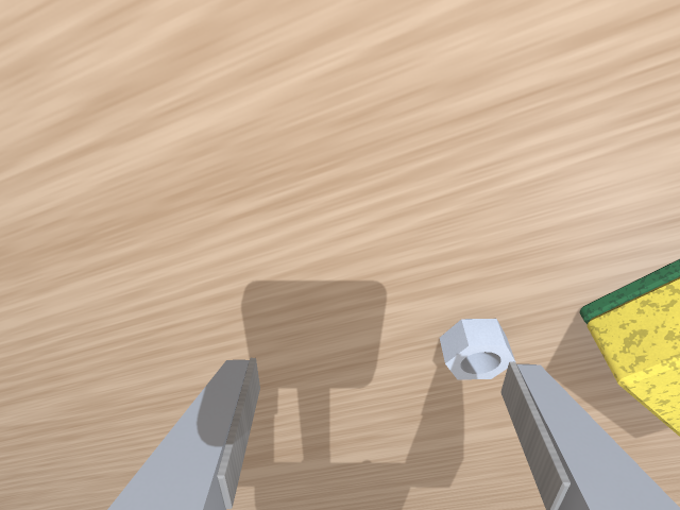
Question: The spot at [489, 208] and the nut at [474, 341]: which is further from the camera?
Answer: the nut at [474, 341]

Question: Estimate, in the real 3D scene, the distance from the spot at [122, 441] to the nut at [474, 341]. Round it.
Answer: 22 centimeters

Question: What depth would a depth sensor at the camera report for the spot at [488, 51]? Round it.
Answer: 11 centimeters

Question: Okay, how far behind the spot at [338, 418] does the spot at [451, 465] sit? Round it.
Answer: 5 centimeters

